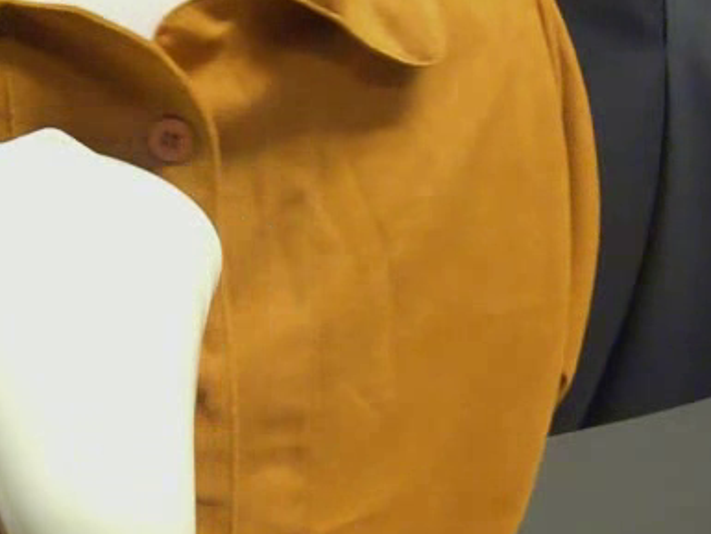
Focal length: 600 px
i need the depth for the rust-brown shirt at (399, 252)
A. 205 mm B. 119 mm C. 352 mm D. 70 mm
A
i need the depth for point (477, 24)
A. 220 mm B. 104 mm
A
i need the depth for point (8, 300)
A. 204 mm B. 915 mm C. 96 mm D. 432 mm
C
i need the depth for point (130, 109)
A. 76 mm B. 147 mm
B
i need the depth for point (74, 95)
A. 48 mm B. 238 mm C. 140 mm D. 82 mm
C
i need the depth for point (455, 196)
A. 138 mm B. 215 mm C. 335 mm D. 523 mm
B
